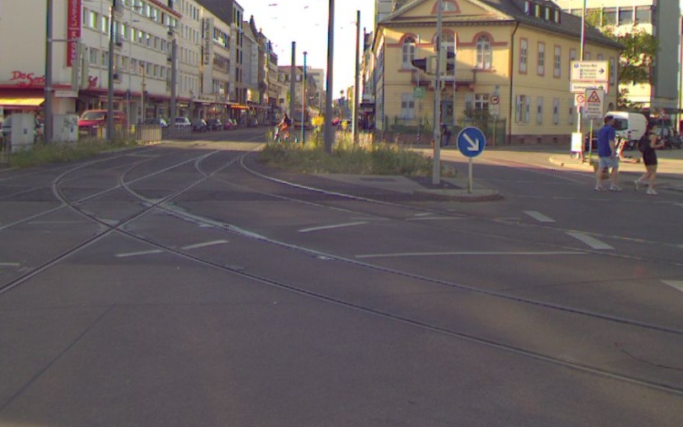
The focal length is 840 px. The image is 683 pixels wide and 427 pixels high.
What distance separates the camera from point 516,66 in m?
62.5

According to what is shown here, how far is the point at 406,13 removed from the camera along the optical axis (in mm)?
63522

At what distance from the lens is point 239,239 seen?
10342 millimetres

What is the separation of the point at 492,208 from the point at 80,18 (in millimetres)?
53322

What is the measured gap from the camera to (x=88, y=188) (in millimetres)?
16643

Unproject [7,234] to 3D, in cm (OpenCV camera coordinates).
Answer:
(-425, 26, 1044)

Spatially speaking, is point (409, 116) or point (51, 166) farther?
point (409, 116)

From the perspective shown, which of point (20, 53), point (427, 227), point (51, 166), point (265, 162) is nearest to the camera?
point (427, 227)

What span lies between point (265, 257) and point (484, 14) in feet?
182

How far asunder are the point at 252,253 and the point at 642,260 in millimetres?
4347

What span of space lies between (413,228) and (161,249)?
12.3ft

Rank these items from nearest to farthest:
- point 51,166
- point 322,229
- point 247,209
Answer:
point 322,229
point 247,209
point 51,166

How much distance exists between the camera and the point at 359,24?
3866 cm

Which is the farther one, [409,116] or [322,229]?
[409,116]

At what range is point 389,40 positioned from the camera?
64156 millimetres

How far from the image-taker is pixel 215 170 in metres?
23.0

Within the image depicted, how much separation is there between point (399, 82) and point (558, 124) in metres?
14.8

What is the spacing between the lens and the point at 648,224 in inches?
526

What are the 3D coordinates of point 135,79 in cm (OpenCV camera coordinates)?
(-1944, -1209, 7697)

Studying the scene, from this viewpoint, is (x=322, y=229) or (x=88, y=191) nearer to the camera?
(x=322, y=229)

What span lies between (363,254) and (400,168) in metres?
14.5

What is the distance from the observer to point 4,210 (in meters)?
12.6

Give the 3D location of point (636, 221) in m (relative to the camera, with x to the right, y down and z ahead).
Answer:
(4.61, 0.09, 13.65)
